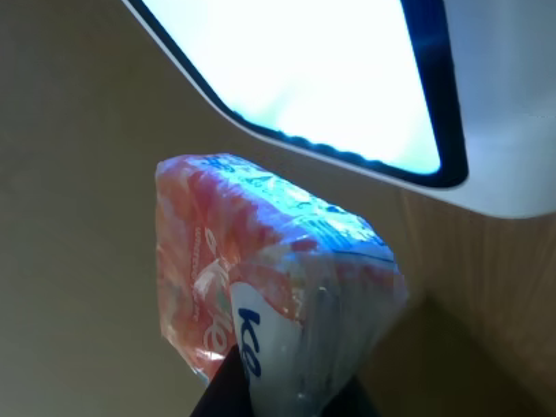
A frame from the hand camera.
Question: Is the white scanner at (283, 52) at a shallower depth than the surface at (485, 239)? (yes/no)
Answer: Yes

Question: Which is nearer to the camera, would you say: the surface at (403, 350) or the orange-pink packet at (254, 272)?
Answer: The orange-pink packet at (254, 272)

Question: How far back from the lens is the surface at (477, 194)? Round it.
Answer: 10 centimetres

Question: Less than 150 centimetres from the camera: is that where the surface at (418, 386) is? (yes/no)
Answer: Yes

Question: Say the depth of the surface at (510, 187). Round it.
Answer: 10 centimetres

